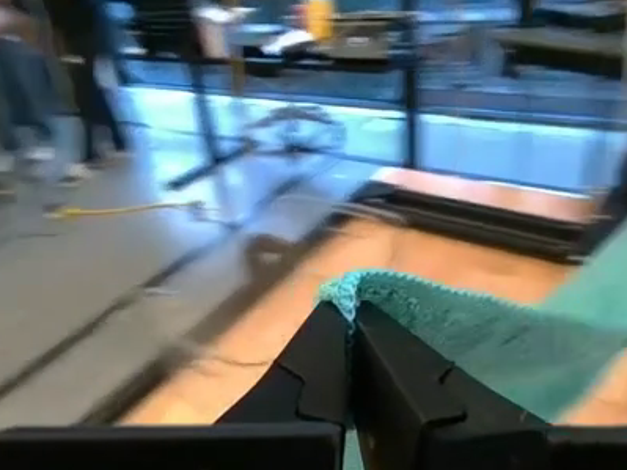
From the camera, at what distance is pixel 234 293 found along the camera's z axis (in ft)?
1.987

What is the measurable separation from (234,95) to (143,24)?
136.7cm

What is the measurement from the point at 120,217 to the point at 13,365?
1.105 meters

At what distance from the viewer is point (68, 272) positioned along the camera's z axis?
7.607 ft

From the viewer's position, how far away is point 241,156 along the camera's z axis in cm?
335.2

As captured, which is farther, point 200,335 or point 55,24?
point 55,24

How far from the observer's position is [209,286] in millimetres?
621

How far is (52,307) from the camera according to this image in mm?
2101

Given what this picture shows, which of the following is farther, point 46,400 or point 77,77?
point 77,77

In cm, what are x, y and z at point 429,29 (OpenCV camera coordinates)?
(46.9, -83.4, 208.7)

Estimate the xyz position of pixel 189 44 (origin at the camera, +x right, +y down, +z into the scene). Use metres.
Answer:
(-0.592, -0.902, 2.409)

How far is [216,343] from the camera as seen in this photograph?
0.554m

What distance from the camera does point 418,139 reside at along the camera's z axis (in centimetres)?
230.4

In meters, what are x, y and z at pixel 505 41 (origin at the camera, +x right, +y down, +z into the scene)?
(0.401, -0.405, 1.081)

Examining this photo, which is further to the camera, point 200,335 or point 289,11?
point 289,11

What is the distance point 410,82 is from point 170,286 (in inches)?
52.64

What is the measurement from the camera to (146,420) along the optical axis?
0.470 metres

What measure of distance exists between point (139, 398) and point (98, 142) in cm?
315.8

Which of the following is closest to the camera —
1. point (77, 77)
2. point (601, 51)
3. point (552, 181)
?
point (601, 51)

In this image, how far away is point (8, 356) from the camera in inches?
73.26

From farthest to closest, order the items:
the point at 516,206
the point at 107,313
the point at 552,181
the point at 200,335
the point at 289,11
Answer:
1. the point at 289,11
2. the point at 552,181
3. the point at 107,313
4. the point at 516,206
5. the point at 200,335

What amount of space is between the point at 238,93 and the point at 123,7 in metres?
1.382

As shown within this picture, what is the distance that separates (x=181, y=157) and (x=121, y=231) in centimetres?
92.8
